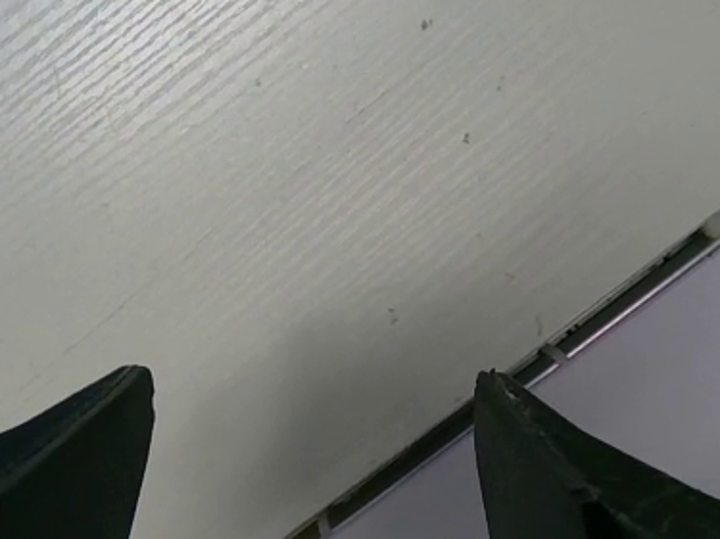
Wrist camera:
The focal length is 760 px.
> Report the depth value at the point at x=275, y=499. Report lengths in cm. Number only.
24.5
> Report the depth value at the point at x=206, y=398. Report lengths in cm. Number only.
23.8
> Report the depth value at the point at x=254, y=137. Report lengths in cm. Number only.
22.5
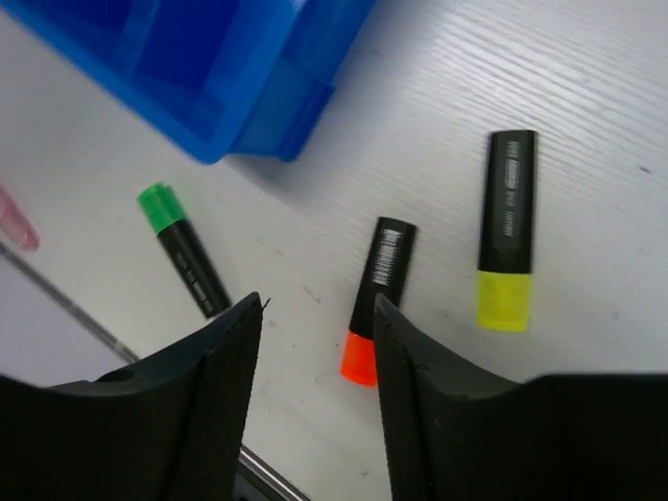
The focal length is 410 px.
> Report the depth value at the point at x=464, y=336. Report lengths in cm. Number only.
24.1
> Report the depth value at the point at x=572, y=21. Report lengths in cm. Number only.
19.6
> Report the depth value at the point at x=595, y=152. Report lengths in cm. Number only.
20.1
